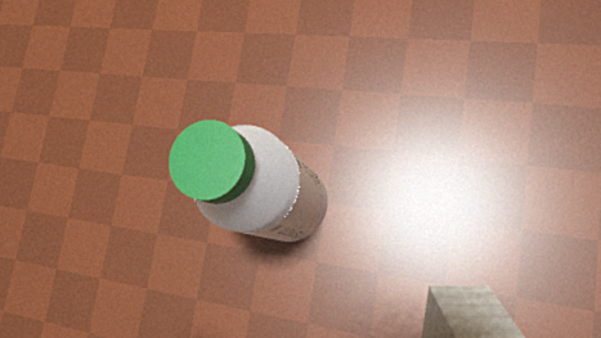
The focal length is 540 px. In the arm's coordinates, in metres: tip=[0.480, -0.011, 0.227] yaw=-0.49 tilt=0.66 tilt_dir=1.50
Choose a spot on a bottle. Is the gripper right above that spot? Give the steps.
Bottle: pixel (247, 180)
Spot straight below the gripper: (335, 290)
Gap right in the image ≈ -0.012 m
Gap up in the image ≈ 0.044 m
Image right, in the arm's axes = (cos(yaw), sin(yaw)) = (cos(-0.49), sin(-0.49)) = (0.882, -0.471)
Image up, in the arm's axes = (-sin(yaw), cos(yaw)) = (0.471, 0.882)
Move = gap right × image right + gap up × image up = -0.012 × (0.882, -0.471) + 0.044 × (0.471, 0.882) = (0.010, 0.044) m
Goal = tip + move = (0.480, -0.011) + (0.010, 0.044) = (0.490, 0.033) m
Length of the move = √(0.010² + 0.044²) = 0.045 m
Lined up (within 0.02 m)? 0.045 ≥ 0.02, so no
